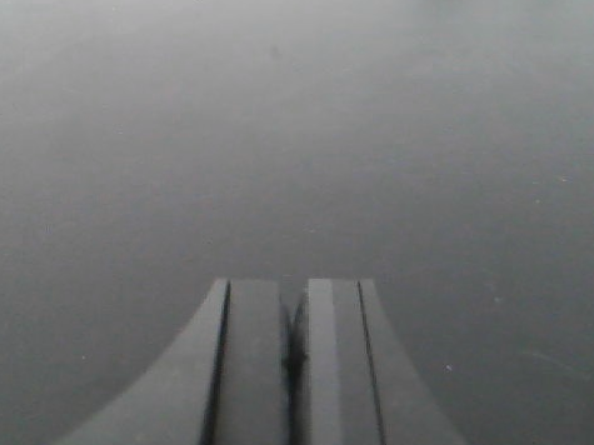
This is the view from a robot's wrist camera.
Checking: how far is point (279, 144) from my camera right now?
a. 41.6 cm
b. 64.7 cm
a
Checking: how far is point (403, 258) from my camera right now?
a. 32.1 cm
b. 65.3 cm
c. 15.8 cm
a
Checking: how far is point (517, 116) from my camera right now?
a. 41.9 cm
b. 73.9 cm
a
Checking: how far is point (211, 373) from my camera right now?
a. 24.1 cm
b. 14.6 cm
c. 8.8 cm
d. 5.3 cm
c
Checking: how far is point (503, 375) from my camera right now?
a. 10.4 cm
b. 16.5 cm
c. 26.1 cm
c
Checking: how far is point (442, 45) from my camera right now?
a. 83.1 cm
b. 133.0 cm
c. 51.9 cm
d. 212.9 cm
c
